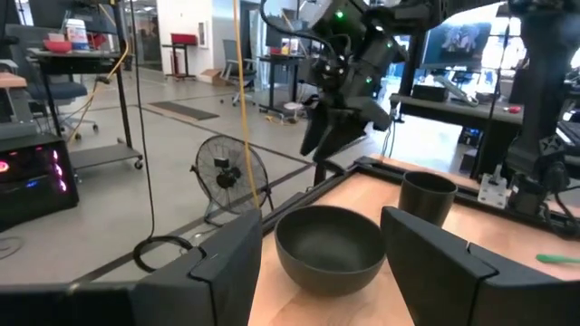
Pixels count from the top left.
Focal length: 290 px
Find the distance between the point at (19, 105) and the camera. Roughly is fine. 2.1 m.
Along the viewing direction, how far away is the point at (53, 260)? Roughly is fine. 1.6 m.
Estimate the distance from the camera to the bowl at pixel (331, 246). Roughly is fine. 0.4 m.
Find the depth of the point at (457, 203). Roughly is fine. 0.7 m.
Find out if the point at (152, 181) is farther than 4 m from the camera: No.
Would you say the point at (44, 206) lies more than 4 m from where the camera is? No.
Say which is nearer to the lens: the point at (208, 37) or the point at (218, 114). The point at (218, 114).
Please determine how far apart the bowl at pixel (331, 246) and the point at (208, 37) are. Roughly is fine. 6.7 m.
